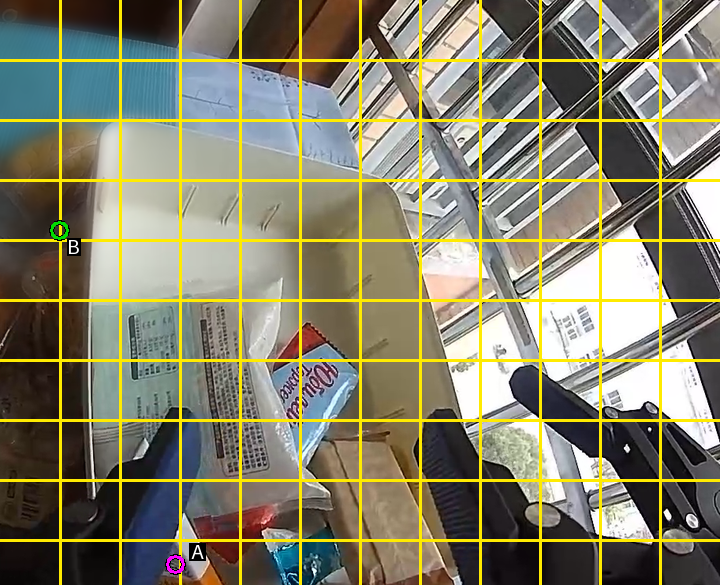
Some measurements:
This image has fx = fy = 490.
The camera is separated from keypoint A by 19.8 cm.
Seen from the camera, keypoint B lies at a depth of 26.6 cm.
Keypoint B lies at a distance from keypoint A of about 21.4 cm.
